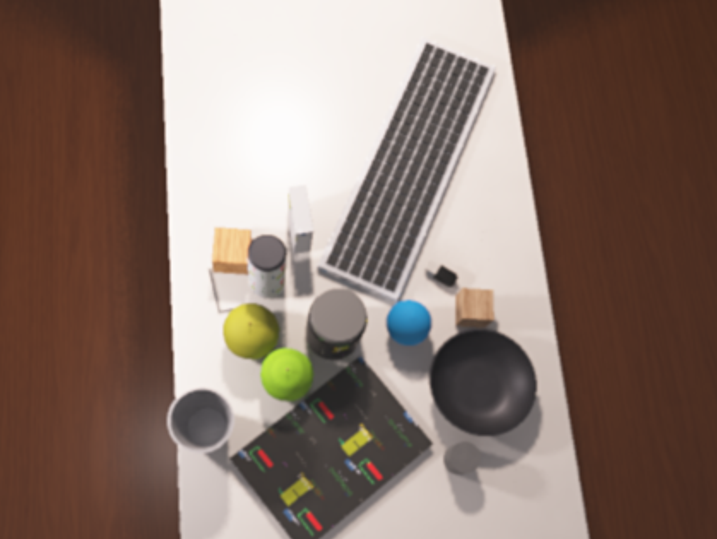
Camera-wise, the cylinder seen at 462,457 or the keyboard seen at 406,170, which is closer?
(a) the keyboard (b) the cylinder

(b)

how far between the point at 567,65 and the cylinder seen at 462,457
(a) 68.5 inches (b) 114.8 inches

(a)

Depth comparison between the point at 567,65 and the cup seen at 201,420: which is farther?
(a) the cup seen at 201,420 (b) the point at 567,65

(b)

